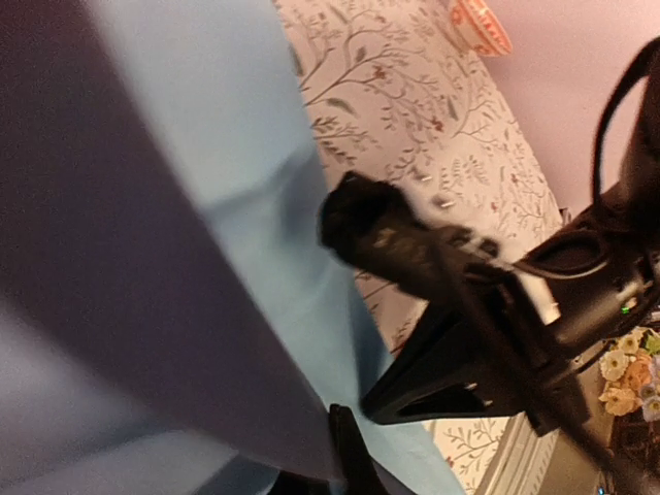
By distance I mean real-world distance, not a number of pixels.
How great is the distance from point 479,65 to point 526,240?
0.892 ft

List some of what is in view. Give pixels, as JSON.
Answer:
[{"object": "paper", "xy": [237, 155]}]

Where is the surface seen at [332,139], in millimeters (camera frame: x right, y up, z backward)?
(4, 65, -216)

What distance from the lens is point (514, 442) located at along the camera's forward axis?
26.7 centimetres

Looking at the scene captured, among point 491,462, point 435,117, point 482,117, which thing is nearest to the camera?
point 491,462

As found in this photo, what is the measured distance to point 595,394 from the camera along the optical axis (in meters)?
0.47

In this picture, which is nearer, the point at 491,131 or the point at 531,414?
the point at 531,414

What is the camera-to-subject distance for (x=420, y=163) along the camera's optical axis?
10.58 inches

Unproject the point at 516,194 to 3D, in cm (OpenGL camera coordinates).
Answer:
(23.1, 5.9, -38.6)

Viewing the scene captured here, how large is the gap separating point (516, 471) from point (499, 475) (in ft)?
0.12

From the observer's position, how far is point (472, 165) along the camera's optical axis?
32.8 cm

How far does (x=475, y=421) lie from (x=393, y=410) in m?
0.13

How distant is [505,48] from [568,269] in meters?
0.38

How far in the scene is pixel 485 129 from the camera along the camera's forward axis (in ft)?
1.24

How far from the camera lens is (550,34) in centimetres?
40.2

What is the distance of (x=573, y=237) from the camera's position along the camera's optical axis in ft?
0.41

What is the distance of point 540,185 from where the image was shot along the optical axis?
46.7 centimetres

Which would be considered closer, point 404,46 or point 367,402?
point 367,402
